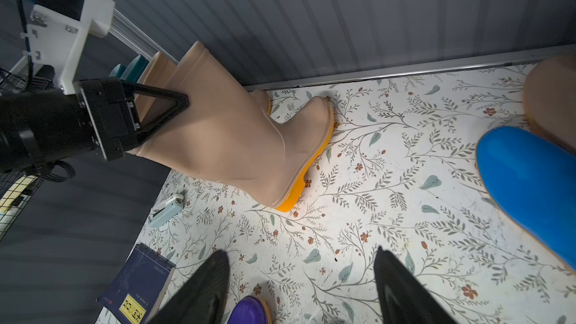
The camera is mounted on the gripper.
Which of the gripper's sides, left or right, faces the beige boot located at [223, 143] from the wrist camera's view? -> left
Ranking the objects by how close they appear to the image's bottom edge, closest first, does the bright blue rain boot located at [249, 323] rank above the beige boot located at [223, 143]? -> yes
